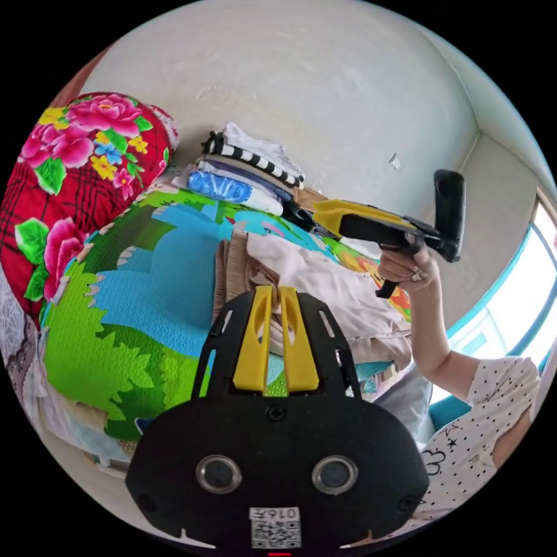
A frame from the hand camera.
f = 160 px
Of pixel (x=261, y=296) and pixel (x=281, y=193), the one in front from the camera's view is pixel (x=261, y=296).
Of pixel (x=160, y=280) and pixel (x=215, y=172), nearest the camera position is pixel (x=160, y=280).
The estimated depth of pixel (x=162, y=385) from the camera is 13.0 cm.
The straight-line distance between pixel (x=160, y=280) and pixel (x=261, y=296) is 20.0 cm.
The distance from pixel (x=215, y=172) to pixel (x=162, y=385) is 61.7 cm.
